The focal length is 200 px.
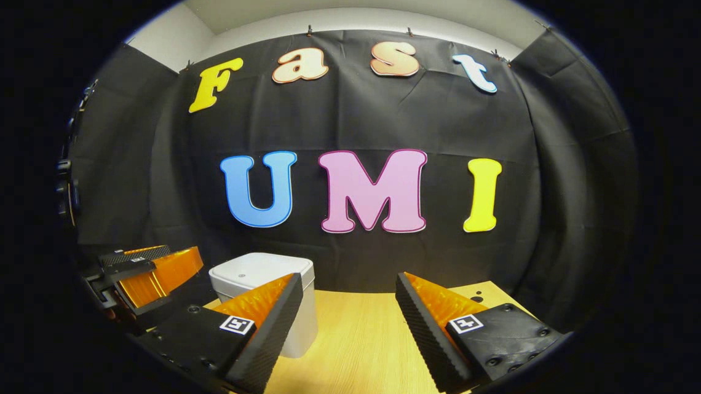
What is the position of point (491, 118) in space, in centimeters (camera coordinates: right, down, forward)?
(58.7, -36.3, 58.7)

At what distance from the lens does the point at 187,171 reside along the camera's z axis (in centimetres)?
62.1

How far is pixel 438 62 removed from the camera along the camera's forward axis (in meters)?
0.58

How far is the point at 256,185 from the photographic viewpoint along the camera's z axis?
0.66 meters

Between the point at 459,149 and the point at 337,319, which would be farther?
the point at 459,149

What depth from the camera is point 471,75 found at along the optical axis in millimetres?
579

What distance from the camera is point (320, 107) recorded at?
62.9 cm

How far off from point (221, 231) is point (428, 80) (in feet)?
3.63

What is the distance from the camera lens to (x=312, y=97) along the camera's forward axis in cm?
62.6

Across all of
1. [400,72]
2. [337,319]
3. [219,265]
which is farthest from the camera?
[400,72]

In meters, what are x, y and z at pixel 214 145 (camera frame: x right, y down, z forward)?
(-0.533, -0.233, 0.613)

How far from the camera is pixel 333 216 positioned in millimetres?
663

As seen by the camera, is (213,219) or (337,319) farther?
(213,219)

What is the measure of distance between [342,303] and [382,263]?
0.24 meters

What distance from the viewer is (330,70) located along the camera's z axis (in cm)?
61.1

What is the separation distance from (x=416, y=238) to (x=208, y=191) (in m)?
0.84

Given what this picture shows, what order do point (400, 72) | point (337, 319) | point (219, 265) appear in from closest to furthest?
point (219, 265) < point (337, 319) < point (400, 72)

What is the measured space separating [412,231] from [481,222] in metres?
0.29

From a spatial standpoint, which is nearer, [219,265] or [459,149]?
[219,265]

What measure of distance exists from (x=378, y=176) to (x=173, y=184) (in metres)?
0.83

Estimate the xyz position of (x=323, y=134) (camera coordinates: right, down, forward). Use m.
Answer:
(-0.092, -0.242, 0.638)

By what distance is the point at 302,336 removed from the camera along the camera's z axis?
354 millimetres

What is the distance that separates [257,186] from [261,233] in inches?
8.37
